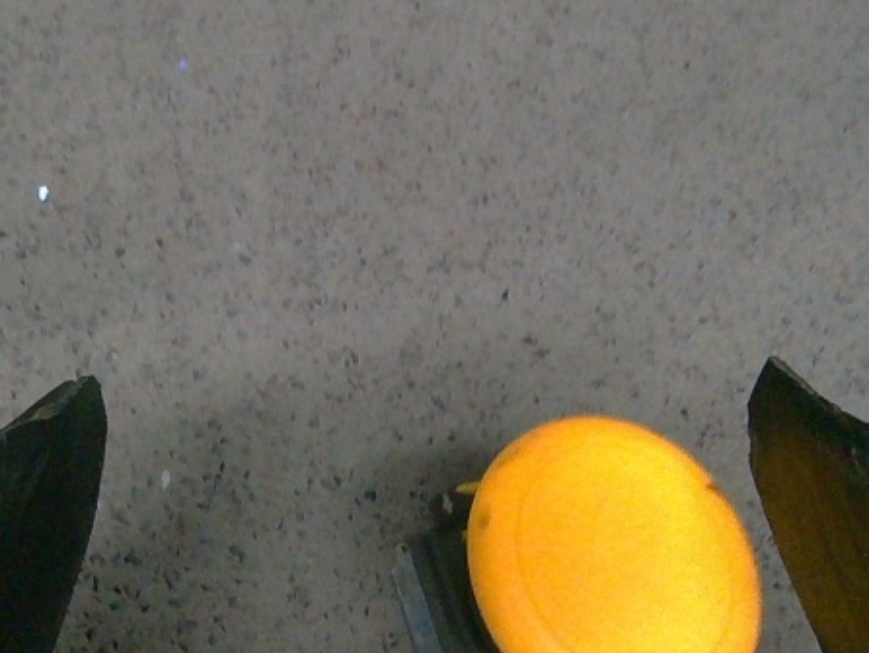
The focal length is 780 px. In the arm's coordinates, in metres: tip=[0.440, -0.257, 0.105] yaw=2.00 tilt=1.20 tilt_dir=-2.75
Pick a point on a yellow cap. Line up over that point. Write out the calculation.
Yellow cap: pixel (616, 552)
Going straight down, the gripper lands at: (334, 568)
Gap right in the picture ≈ 0.030 m
Gap up in the picture ≈ -0.016 m (as if seen from straight overhead; perspective puts the point's pixel above the landing spot)
Picture right, in the arm's axes = (cos(yaw), sin(yaw)) = (cos(2.00), sin(2.00)) = (-0.416, 0.909)
Picture up, in the arm's axes = (-sin(yaw), cos(yaw)) = (-0.909, -0.416)
Move = gap right · picture right + gap up · picture up = 0.030 · (-0.416, 0.909) + (-0.016) · (-0.909, -0.416) = (0.002, 0.034) m
New position = tip + move = (0.440, -0.257) + (0.002, 0.034) = (0.442, -0.223) m
Distance to move = √(0.002² + 0.034²) = 0.034 m
Lined up already (within 0.02 m)? 0.034 ≥ 0.02, so no
